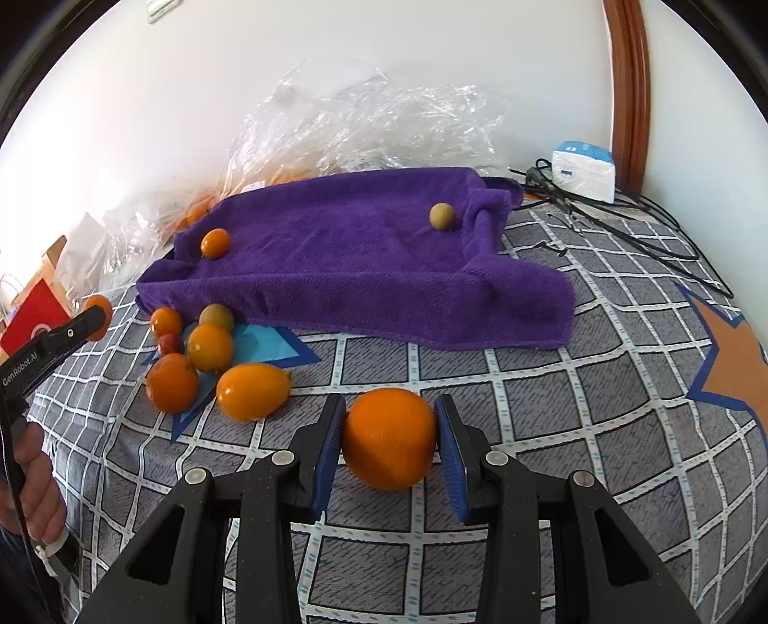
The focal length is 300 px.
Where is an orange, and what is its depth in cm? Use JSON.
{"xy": [390, 430], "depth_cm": 9.7}
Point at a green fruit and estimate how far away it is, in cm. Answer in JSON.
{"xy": [217, 315], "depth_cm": 18.7}
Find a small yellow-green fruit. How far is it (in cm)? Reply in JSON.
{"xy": [444, 213], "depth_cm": 23.7}
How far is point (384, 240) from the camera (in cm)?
24.6
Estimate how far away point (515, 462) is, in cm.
7.3
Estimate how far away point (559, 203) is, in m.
0.28
